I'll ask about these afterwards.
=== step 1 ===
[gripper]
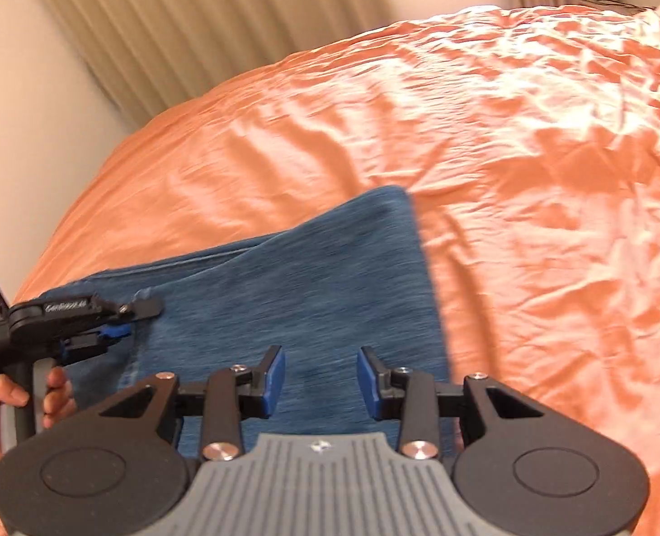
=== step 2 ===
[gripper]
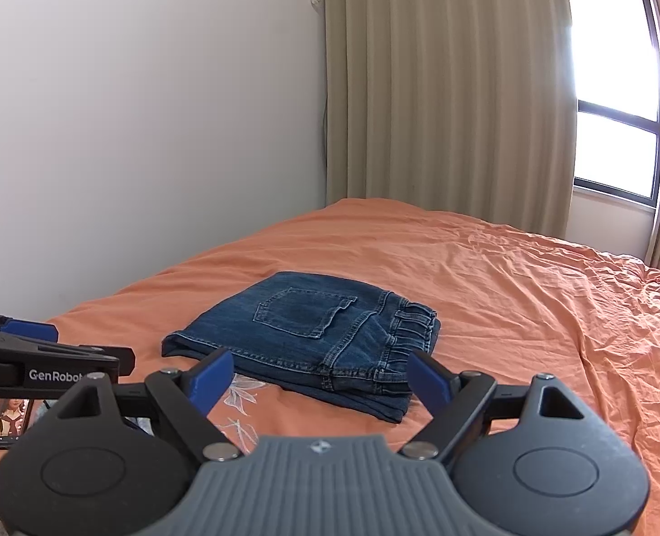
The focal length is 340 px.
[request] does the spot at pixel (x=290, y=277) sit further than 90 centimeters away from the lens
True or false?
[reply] False
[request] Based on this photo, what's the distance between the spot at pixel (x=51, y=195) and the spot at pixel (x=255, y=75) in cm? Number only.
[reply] 100.2
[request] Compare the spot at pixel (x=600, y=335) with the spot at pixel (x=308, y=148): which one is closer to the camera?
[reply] spot at pixel (x=600, y=335)
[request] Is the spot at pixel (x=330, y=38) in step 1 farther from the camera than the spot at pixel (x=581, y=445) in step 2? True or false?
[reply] True
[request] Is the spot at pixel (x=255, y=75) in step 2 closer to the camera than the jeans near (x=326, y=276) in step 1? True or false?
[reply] False
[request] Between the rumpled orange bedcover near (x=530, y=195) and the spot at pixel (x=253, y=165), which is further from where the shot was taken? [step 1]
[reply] spot at pixel (x=253, y=165)
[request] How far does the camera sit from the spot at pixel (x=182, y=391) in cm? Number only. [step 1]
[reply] 8.4
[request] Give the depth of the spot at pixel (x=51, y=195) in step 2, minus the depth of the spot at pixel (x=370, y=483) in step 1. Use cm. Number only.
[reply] 66.2
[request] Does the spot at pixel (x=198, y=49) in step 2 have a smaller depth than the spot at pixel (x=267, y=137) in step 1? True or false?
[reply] False
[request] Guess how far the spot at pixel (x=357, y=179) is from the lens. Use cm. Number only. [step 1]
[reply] 30.6
